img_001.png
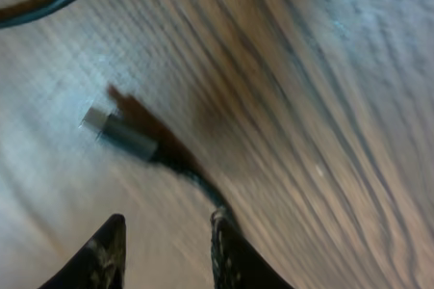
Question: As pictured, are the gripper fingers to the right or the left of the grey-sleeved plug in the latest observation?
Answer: Right

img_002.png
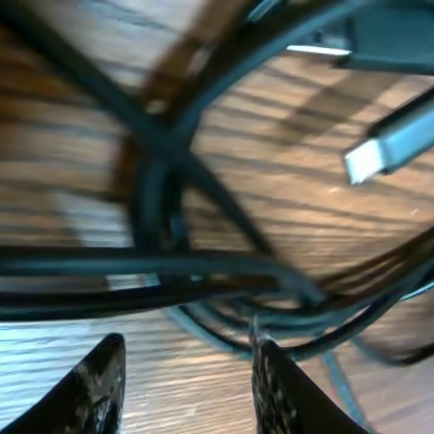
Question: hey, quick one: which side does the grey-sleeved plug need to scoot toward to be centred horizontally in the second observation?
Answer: Left

